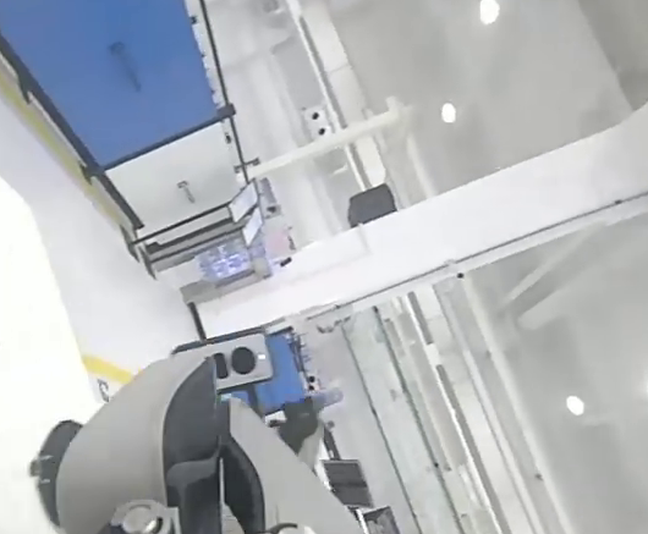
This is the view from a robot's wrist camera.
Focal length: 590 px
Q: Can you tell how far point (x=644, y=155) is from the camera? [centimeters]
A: Its depth is about 280.3 centimeters.
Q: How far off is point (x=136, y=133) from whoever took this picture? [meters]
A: Close to 3.218 meters.
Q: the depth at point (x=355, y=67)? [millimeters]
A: It's about 5181 millimeters away.
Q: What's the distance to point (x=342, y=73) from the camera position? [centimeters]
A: Maybe 524.1 centimeters.
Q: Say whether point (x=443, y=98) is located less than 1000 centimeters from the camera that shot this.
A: Yes
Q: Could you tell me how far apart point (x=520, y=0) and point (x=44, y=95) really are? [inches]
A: About 103.3 inches, straight-line.
